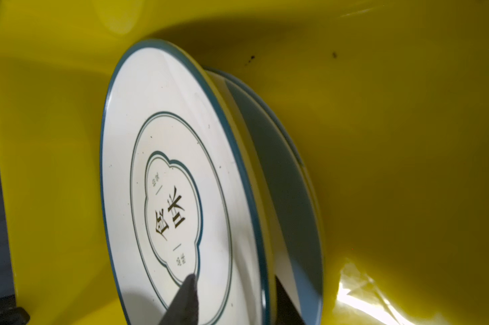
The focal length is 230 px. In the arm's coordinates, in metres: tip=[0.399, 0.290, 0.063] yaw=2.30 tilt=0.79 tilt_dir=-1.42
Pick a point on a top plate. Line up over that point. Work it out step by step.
Top plate: pixel (184, 220)
Going straight down, the gripper lands at: (232, 286)
Gap right in the image: about -0.055 m
Gap up in the image: about 0.010 m
Image right, in the arm's axes = (cos(yaw), sin(yaw)) = (cos(2.30), sin(2.30)) = (-0.666, 0.746)
Image up, in the arm's axes = (-sin(yaw), cos(yaw)) = (-0.746, -0.666)
Move = gap right * image right + gap up * image up = -0.055 * (-0.666, 0.746) + 0.010 * (-0.746, -0.666) = (0.029, -0.048) m
Target = tip + move = (0.399, 0.290) + (0.029, -0.048) = (0.428, 0.242) m
Distance to move = sqrt(0.029^2 + (-0.048)^2) = 0.056 m
Lined up to begin with (within 0.02 m)? 0.056 >= 0.02, so no
